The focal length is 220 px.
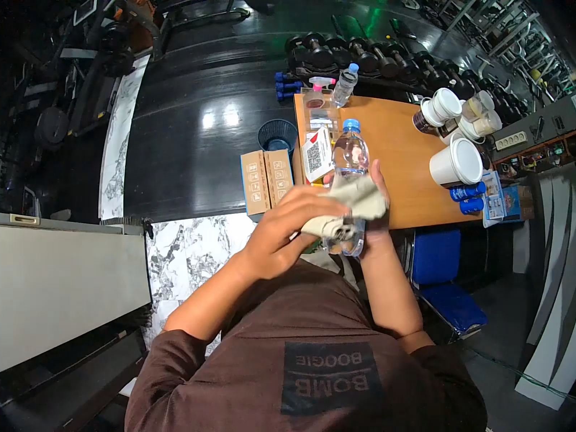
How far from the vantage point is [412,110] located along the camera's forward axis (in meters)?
0.870

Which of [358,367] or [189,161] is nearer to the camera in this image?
[358,367]

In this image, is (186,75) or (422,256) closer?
(422,256)

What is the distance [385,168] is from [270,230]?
731 mm

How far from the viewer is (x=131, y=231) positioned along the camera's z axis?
4.123ft

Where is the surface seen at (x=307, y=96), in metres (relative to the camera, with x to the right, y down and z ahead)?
(0.076, -0.454, 0.754)

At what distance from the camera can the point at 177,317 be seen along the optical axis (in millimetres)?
326

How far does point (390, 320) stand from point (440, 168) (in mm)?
771

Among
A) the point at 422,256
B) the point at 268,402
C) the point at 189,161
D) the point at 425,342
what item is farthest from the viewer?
the point at 189,161

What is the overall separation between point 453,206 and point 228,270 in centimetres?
99.1

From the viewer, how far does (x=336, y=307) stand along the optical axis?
34.7 cm

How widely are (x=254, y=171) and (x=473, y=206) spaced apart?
1.150 m

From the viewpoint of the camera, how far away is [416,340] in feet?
1.019

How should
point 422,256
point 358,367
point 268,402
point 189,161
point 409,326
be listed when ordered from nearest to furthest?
point 268,402
point 358,367
point 409,326
point 422,256
point 189,161

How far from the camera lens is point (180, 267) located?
4.798 ft

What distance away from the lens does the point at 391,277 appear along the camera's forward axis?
1.150 ft

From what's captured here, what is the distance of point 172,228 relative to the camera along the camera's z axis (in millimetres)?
1504

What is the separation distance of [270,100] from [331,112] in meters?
1.019

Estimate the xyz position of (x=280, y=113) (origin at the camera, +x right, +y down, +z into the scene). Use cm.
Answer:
(-6.1, -84.0, 168.0)

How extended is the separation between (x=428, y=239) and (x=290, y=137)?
1141mm

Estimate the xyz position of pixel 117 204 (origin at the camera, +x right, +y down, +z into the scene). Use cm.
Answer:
(-149.5, -12.4, 151.6)

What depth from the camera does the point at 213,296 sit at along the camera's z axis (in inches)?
12.10
